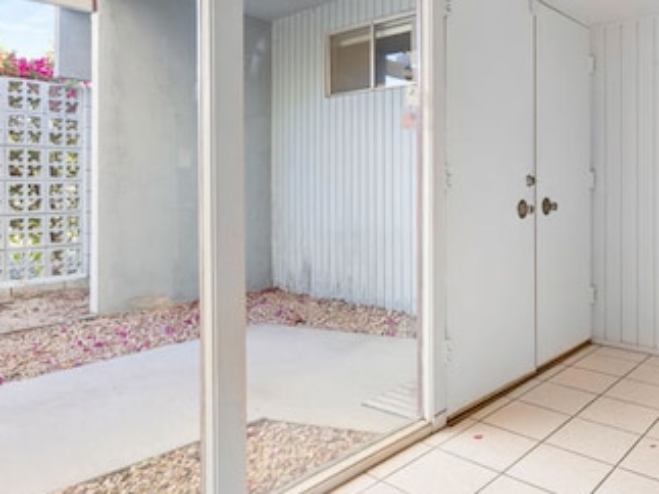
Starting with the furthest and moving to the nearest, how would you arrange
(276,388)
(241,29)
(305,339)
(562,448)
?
(305,339) → (276,388) → (562,448) → (241,29)

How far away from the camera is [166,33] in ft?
8.16

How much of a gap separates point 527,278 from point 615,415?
0.86m

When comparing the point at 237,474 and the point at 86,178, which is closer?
the point at 237,474

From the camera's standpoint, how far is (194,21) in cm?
177

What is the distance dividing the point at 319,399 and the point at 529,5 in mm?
2515

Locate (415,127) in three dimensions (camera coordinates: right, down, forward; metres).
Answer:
(0.44, -0.59, 2.54)

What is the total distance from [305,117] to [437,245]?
5.45 feet

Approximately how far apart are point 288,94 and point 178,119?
1.18 m

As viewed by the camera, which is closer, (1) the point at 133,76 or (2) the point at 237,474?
(2) the point at 237,474

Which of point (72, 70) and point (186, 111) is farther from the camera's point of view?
point (72, 70)

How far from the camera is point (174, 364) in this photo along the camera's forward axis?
9.31ft

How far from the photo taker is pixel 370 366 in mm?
3243

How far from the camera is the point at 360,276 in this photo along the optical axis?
13.0 feet

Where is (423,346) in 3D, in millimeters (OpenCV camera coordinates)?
(472, 468, 2559)

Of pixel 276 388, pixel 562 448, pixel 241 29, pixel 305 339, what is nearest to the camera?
pixel 241 29

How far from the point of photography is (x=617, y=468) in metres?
2.06

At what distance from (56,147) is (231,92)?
1.70 m

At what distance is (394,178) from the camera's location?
3912 millimetres

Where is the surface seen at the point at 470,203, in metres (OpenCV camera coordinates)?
(0.73, -0.22, 2.59)

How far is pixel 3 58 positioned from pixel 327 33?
183cm

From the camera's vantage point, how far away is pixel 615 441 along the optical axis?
2263mm

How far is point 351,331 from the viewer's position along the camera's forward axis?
12.3ft
